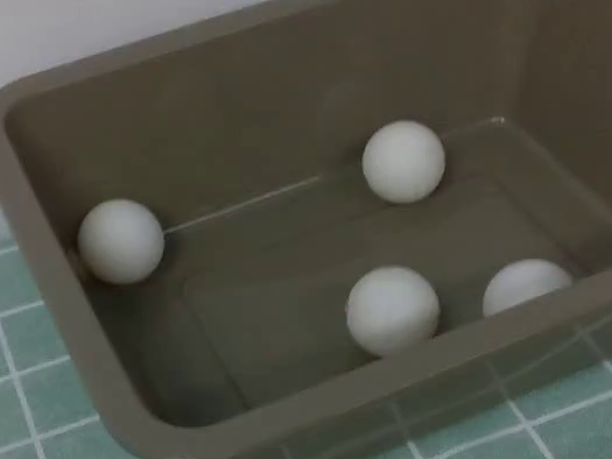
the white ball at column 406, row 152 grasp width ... 38 mm
